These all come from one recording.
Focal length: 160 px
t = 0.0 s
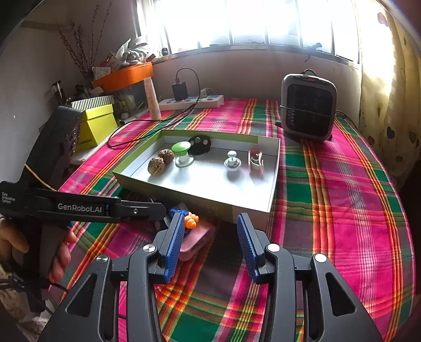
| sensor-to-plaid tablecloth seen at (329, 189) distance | 190 mm |
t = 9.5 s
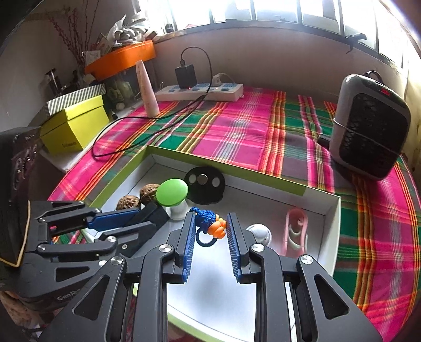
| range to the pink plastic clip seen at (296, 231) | 122 mm |
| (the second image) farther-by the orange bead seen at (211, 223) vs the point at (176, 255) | 40 mm |
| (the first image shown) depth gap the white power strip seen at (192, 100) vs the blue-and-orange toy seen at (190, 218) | 368 mm |
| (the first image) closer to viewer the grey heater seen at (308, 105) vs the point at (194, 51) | the grey heater seen at (308, 105) |
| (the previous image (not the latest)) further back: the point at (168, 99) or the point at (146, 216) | the point at (168, 99) |
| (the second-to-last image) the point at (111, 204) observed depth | 97 mm |
